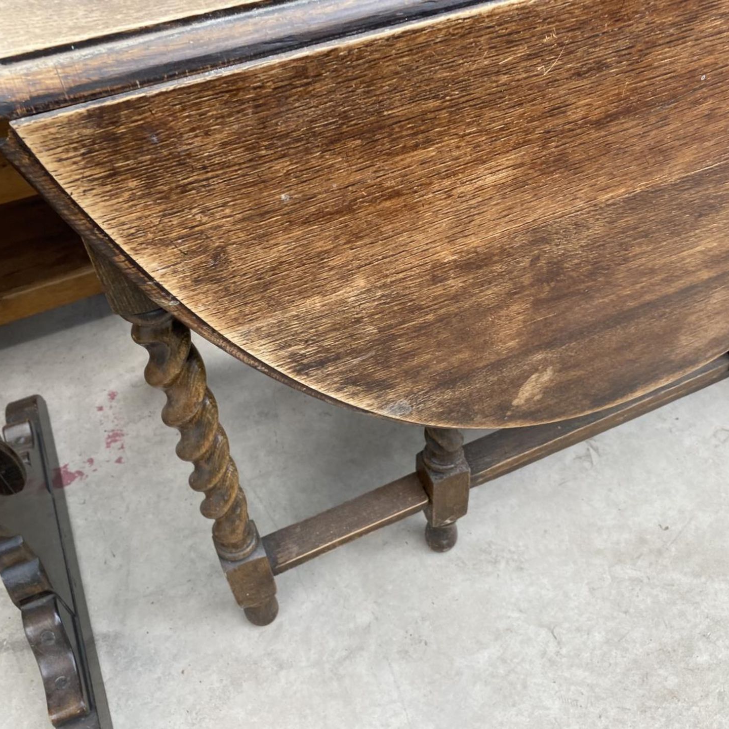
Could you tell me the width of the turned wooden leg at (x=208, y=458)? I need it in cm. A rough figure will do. 4 cm.
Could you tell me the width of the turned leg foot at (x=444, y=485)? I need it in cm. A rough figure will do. 6 cm.
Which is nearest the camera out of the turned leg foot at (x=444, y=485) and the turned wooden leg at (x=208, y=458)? The turned wooden leg.
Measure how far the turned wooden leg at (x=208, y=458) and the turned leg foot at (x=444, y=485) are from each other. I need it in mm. 302 mm.
